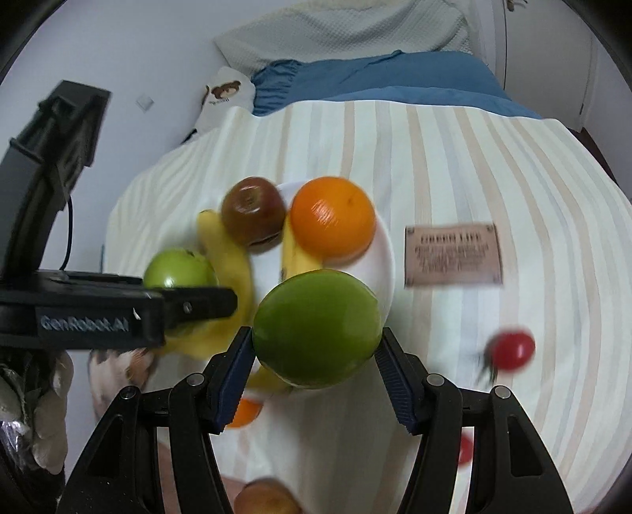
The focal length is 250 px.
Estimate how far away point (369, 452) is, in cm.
13.6
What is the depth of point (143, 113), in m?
0.742
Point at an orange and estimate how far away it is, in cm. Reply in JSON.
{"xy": [332, 214], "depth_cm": 17.3}
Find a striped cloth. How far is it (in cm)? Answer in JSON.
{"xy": [429, 165], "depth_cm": 20.1}
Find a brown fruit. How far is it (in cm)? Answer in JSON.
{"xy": [253, 207], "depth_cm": 21.4}
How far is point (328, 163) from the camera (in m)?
0.260
